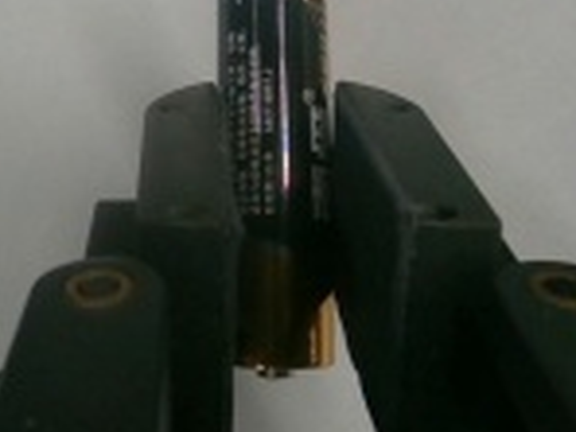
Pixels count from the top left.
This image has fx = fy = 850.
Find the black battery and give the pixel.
(270, 110)
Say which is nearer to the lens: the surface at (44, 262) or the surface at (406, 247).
The surface at (406, 247)
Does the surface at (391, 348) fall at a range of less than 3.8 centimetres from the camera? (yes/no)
No
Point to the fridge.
Not visible
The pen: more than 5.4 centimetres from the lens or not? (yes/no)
No pen visible
